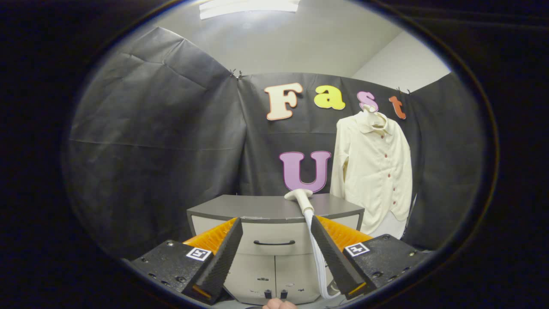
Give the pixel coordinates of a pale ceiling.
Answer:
[300, 43]

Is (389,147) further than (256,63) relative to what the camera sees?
No

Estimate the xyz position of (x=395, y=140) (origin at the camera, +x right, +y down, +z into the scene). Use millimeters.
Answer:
(585, -114, 506)

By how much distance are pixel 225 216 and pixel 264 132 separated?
0.676 m

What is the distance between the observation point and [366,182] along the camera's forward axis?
1.529 ft

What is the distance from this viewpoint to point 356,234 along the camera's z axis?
0.091 meters

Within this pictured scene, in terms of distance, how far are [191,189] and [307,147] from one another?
69.5 centimetres

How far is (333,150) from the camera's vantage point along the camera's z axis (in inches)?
33.41

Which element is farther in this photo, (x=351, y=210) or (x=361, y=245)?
(x=351, y=210)

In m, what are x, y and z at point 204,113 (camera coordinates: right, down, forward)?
(-0.366, -0.270, 0.606)

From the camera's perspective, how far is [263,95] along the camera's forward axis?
2.942 ft

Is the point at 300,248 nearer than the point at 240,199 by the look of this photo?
Yes

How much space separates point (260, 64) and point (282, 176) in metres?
2.186

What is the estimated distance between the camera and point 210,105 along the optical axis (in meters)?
0.641

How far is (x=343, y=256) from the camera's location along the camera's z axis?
65 millimetres

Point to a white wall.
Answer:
[403,64]

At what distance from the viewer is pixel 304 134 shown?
0.870 metres

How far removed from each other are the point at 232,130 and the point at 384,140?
803 mm

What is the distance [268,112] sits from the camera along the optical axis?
88.8 centimetres

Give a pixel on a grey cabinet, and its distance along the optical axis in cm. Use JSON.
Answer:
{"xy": [274, 253], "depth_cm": 31.3}

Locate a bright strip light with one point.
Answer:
[248, 6]
